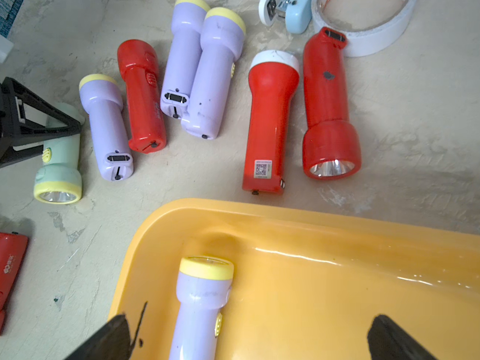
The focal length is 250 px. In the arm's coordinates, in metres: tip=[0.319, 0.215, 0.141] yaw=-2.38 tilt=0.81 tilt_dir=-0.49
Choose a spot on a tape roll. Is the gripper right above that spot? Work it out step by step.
Tape roll: pixel (369, 41)
Spot straight below the gripper: (299, 302)
Offset right in the picture ≈ 0.076 m
Offset up in the picture ≈ 0.208 m
Picture right, in the arm's axes = (cos(yaw), sin(yaw)) = (cos(-2.38), sin(-2.38)) = (-0.724, -0.690)
Picture up, in the arm's axes = (-sin(yaw), cos(yaw)) = (0.690, -0.724)
Move = offset right * picture right + offset up * picture up = 0.076 * (-0.724, -0.690) + 0.208 * (0.690, -0.724) = (0.088, -0.203) m
Target = tip + move = (0.319, 0.215) + (0.088, -0.203) = (0.407, 0.012) m
Distance to move = sqrt(0.088^2 + (-0.203)^2) = 0.221 m
Lined up (within 0.02 m)? 0.221 >= 0.02, so no
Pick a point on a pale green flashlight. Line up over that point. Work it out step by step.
Pale green flashlight: pixel (59, 181)
Spot straight below the gripper: (299, 302)
Offset right in the picture ≈ -0.275 m
Offset up in the picture ≈ 0.119 m
Picture right, in the arm's axes = (cos(yaw), sin(yaw)) = (cos(-2.38), sin(-2.38)) = (-0.724, -0.690)
Picture up, in the arm's axes = (-sin(yaw), cos(yaw)) = (0.690, -0.724)
Move = offset right * picture right + offset up * picture up = -0.275 * (-0.724, -0.690) + 0.119 * (0.690, -0.724) = (0.281, 0.104) m
Target = tip + move = (0.319, 0.215) + (0.281, 0.104) = (0.600, 0.319) m
Distance to move = sqrt(0.281^2 + 0.104^2) = 0.300 m
Lined up before moving (within 0.02 m)? 0.300 >= 0.02, so no
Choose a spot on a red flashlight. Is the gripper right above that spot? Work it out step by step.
Red flashlight: pixel (332, 144)
Spot straight below the gripper: (299, 302)
Offset right in the picture ≈ 0.037 m
Offset up in the picture ≈ 0.108 m
Picture right, in the arm's axes = (cos(yaw), sin(yaw)) = (cos(-2.38), sin(-2.38)) = (-0.724, -0.690)
Picture up, in the arm's axes = (-sin(yaw), cos(yaw)) = (0.690, -0.724)
Move = offset right * picture right + offset up * picture up = 0.037 * (-0.724, -0.690) + 0.108 * (0.690, -0.724) = (0.048, -0.104) m
Target = tip + move = (0.319, 0.215) + (0.048, -0.104) = (0.367, 0.111) m
Distance to move = sqrt(0.048^2 + (-0.104)^2) = 0.115 m
Lined up (within 0.02 m)? 0.115 >= 0.02, so no
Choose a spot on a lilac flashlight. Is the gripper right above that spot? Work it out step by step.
Lilac flashlight: pixel (223, 26)
Spot straight below the gripper: (299, 302)
Offset right in the picture ≈ -0.055 m
Offset up in the picture ≈ 0.243 m
Picture right, in the arm's axes = (cos(yaw), sin(yaw)) = (cos(-2.38), sin(-2.38)) = (-0.724, -0.690)
Picture up, in the arm's axes = (-sin(yaw), cos(yaw)) = (0.690, -0.724)
Move = offset right * picture right + offset up * picture up = -0.055 * (-0.724, -0.690) + 0.243 * (0.690, -0.724) = (0.207, -0.138) m
Target = tip + move = (0.319, 0.215) + (0.207, -0.138) = (0.526, 0.077) m
Distance to move = sqrt(0.207^2 + (-0.138)^2) = 0.249 m
Lined up (within 0.02 m)? 0.249 >= 0.02, so no
